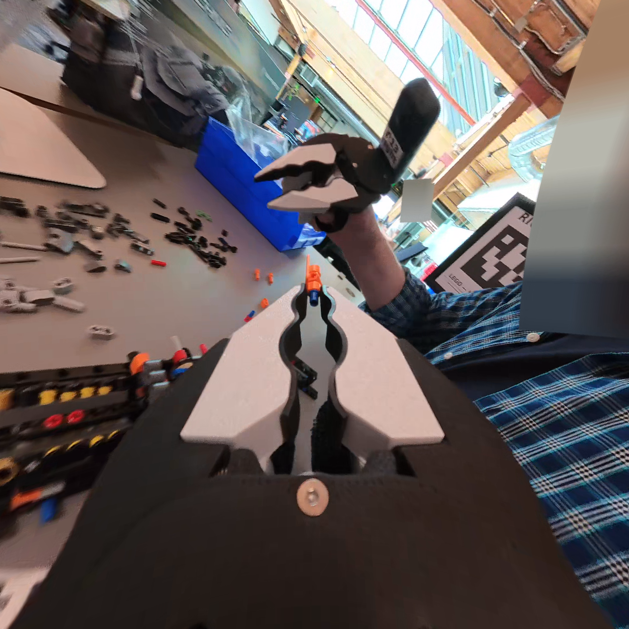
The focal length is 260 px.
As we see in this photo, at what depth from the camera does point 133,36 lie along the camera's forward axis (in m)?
0.406

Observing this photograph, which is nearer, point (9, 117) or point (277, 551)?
point (277, 551)

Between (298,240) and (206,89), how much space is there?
36.4 cm

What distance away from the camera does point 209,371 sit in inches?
3.20

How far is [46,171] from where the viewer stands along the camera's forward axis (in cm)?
27.5

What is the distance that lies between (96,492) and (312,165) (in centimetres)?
30.9

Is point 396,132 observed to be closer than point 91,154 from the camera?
Yes

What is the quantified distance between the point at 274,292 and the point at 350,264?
0.132 metres

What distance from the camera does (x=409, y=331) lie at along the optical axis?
0.472 m

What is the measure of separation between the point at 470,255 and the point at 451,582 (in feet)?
2.730

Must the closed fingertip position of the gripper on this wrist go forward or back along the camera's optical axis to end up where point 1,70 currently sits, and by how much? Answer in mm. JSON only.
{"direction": "forward", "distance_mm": 195}

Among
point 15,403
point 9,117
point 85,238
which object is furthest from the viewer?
point 9,117

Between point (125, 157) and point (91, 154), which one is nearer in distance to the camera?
point (91, 154)

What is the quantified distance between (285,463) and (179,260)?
0.858ft

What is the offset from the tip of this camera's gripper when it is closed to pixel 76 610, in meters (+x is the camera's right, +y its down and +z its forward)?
(-0.034, 0.058, -0.114)

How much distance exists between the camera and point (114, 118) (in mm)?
471

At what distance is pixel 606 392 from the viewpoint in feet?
0.648

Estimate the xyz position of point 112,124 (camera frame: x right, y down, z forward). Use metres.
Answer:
(-0.346, -0.325, 0.452)

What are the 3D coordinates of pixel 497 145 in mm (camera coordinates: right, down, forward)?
(3281, -3028, 4732)

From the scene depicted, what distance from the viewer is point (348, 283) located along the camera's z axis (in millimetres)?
775

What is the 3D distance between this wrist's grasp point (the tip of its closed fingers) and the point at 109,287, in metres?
0.205

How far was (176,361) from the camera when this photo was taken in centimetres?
21.2

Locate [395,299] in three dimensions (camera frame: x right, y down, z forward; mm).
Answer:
(133, -24, 432)

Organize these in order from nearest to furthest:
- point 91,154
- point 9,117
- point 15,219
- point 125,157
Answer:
point 15,219 < point 9,117 < point 91,154 < point 125,157

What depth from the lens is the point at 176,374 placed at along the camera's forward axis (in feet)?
0.652

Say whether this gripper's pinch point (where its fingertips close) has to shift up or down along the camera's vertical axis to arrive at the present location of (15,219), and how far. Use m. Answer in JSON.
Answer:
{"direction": "up", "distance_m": 0.064}

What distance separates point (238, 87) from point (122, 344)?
656 mm
